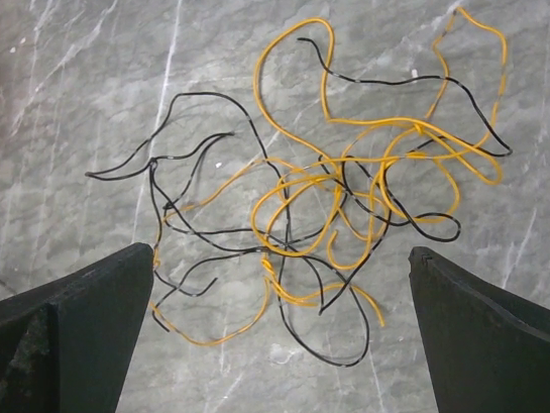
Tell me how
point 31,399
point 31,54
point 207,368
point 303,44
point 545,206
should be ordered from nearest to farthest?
point 31,399
point 545,206
point 303,44
point 207,368
point 31,54

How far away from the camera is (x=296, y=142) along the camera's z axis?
0.873 feet

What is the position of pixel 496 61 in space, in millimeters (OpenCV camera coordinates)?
(123, -81, 234)

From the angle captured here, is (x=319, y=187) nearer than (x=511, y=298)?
No

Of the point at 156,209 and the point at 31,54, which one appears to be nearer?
the point at 156,209

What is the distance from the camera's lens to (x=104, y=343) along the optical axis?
114 mm

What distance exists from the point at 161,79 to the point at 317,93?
0.342 ft

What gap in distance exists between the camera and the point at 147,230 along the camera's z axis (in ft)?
0.97

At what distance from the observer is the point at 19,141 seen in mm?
321

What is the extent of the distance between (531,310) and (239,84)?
22.5cm

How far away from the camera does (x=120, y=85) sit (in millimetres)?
297

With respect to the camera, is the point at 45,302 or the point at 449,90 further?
the point at 449,90

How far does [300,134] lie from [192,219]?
89 millimetres

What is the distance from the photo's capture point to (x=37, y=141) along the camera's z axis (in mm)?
316

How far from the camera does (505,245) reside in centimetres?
23.7

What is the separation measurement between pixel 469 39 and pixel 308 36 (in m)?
0.09

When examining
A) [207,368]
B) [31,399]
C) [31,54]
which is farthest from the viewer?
[31,54]

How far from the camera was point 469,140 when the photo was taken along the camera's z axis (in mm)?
240

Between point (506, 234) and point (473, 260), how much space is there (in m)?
0.02

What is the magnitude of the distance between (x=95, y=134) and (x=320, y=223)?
0.17 metres

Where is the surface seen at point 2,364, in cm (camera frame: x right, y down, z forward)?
(-4.6, 2.7, 7.6)

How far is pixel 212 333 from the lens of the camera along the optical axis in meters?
0.28

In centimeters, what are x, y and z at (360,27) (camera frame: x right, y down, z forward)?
(5.1, -10.5, 25.4)
